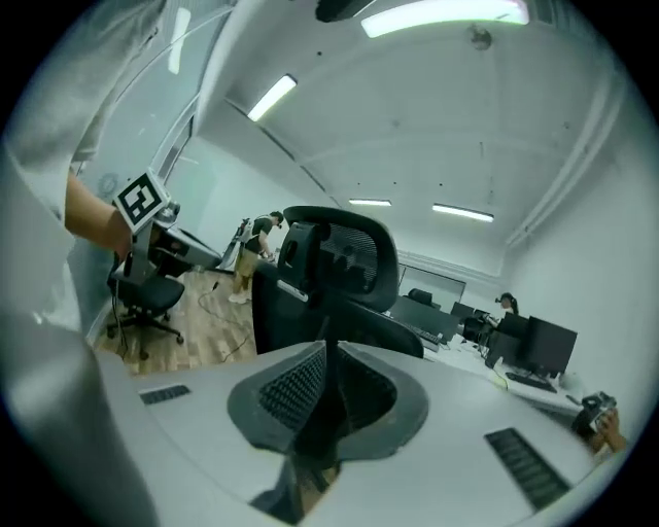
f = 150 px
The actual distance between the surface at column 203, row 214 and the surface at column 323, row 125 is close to 309 centimetres.
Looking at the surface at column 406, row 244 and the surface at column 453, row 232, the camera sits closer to the surface at column 453, row 232.
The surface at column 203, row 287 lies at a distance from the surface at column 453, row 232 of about 566 centimetres.
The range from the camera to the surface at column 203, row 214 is 269 centimetres.
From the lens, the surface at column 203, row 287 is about 217 centimetres away.
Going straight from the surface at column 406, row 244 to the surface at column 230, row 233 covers 466 centimetres.
